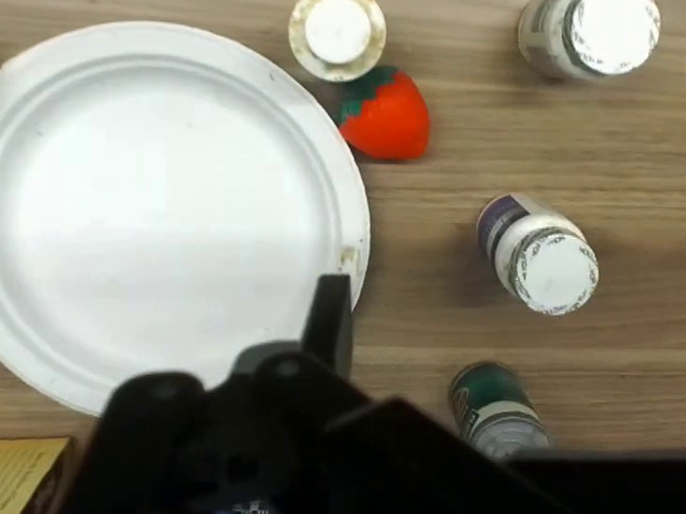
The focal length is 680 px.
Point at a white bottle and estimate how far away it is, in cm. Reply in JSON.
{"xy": [535, 246], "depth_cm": 31.1}
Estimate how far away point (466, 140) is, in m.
0.383
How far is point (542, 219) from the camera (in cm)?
32.9
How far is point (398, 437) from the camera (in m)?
0.090
